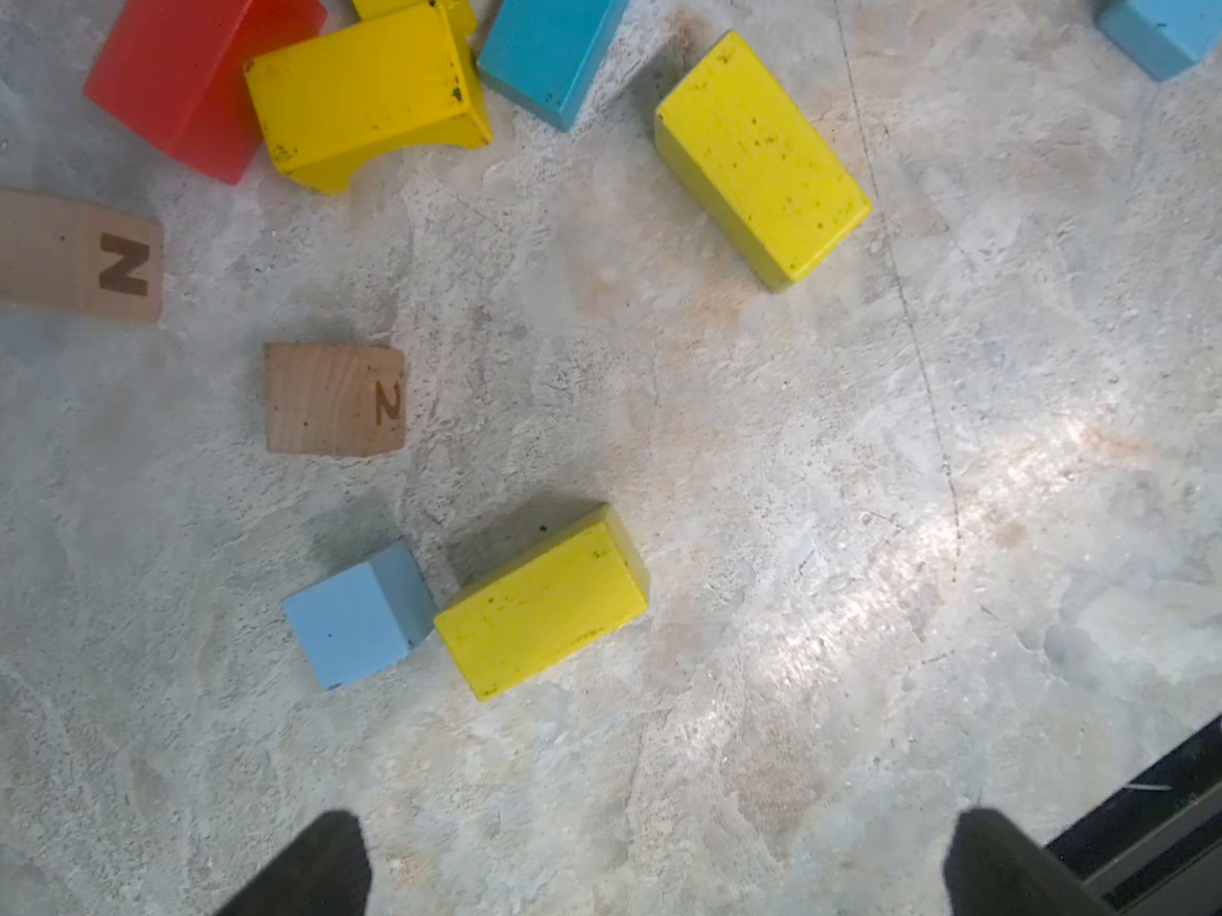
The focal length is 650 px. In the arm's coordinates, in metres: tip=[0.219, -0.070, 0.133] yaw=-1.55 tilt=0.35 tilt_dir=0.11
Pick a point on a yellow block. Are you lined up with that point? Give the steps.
Yellow block: pixel (740, 145)
Spot straight below the gripper: (669, 576)
Gap right in the picture ≈ 0.020 m
Gap up in the picture ≈ 0.121 m
Picture right, in the arm's axes = (cos(yaw), sin(yaw)) = (cos(-1.55), sin(-1.55)) = (0.021, -1.000)
Picture up, in the arm's axes = (-sin(yaw), cos(yaw)) = (1.000, 0.021)
Move = gap right × picture right + gap up × picture up = 0.020 × (0.021, -1.000) + 0.121 × (1.000, 0.021) = (0.121, -0.017) m
Target = tip + move = (0.219, -0.070) + (0.121, -0.017) = (0.340, -0.087) m
Distance to move = √(0.121² + (-0.017)²) = 0.122 m
Lined up (within 0.02 m)? 0.122 ≥ 0.02, so no
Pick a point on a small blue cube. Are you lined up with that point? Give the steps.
Small blue cube: pixel (362, 617)
Spot straight below the gripper: (669, 576)
Gap right in the picture ≈ -0.089 m
Gap up in the picture ≈ -0.003 m
Picture right, in the arm's axes = (cos(yaw), sin(yaw)) = (cos(-1.55), sin(-1.55)) = (0.021, -1.000)
Picture up, in the arm's axes = (-sin(yaw), cos(yaw)) = (1.000, 0.021)
Move = gap right × picture right + gap up × picture up = -0.089 × (0.021, -1.000) + (-0.003) × (1.000, 0.021) = (-0.005, 0.089) m
Target = tip + move = (0.219, -0.070) + (-0.005, 0.089) = (0.214, 0.019) m
Distance to move = √((-0.005)² + 0.089²) = 0.089 m
Lined up (within 0.02 m)? 0.089 ≥ 0.02, so no
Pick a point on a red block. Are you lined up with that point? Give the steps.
Red block: pixel (214, 5)
Spot straight below the gripper: (669, 576)
Gap right in the picture ≈ -0.120 m
Gap up in the picture ≈ 0.155 m
Picture right, in the arm's axes = (cos(yaw), sin(yaw)) = (cos(-1.55), sin(-1.55)) = (0.021, -1.000)
Picture up, in the arm's axes = (-sin(yaw), cos(yaw)) = (1.000, 0.021)
Move = gap right × picture right + gap up × picture up = -0.120 × (0.021, -1.000) + 0.155 × (1.000, 0.021) = (0.152, 0.123) m
Target = tip + move = (0.219, -0.070) + (0.152, 0.123) = (0.371, 0.053) m
Distance to move = √(0.152² + 0.123²) = 0.196 m
Lined up (within 0.02 m)? 0.196 ≥ 0.02, so no
